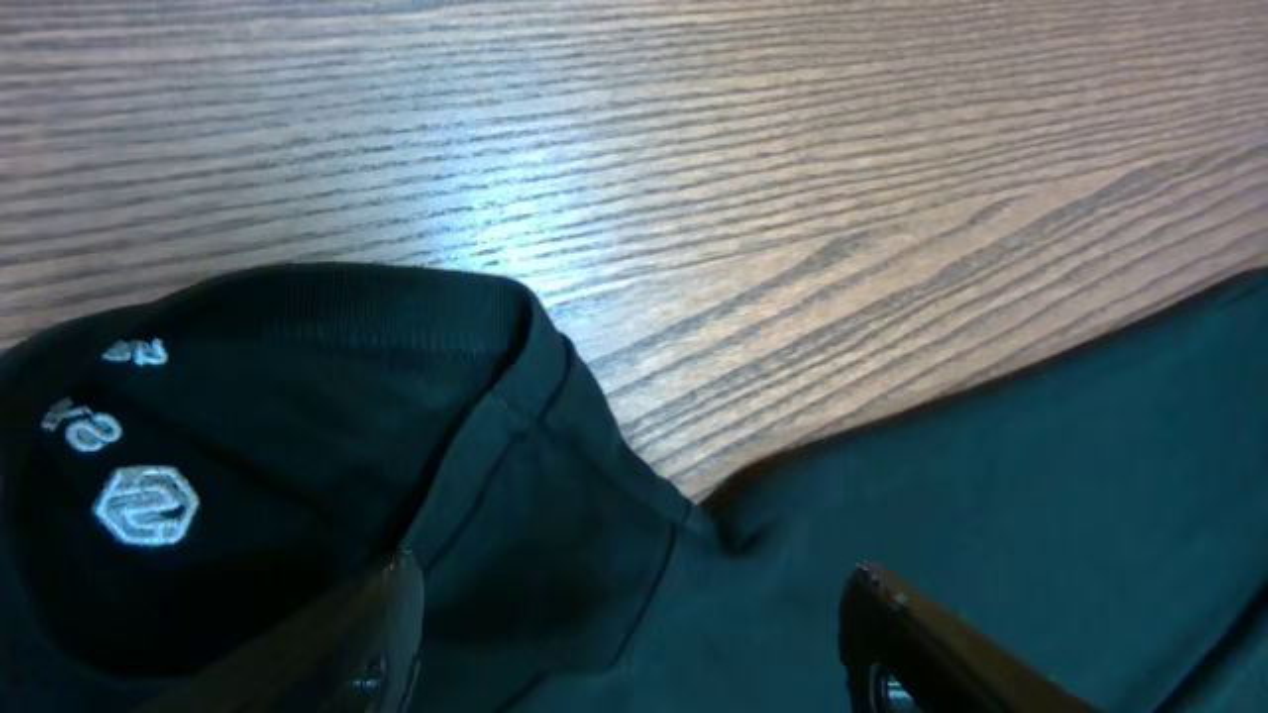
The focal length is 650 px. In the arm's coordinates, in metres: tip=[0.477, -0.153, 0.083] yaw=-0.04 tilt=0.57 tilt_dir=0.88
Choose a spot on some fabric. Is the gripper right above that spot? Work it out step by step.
Fabric: pixel (371, 408)
Going straight down, the gripper lands at: (519, 479)
Offset right in the picture ~ -0.037 m
Offset up in the picture ~ 0.020 m
Picture right, in the arm's axes = (cos(yaw), sin(yaw)) = (cos(-0.04), sin(-0.04)) = (0.999, -0.040)
Picture up, in the arm's axes = (-sin(yaw), cos(yaw)) = (0.040, 0.999)
Move = offset right * picture right + offset up * picture up = -0.037 * (0.999, -0.040) + 0.020 * (0.040, 0.999) = (-0.036, 0.021) m
Target = tip + move = (0.477, -0.153) + (-0.036, 0.021) = (0.441, -0.132) m
Distance to move = sqrt((-0.036)**2 + 0.021**2) = 0.042 m
Lined up (within 0.02 m)? 0.042 >= 0.02, so no
